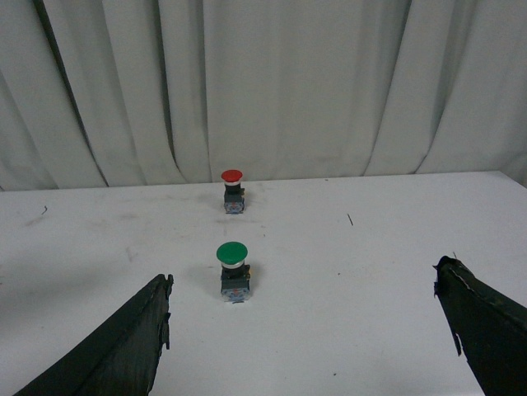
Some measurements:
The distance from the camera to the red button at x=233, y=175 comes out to six hundred sixteen millimetres.
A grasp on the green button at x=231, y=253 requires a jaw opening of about thirty-nine millimetres.
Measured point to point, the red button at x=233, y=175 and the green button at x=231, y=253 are two hundred thirty-one millimetres apart.
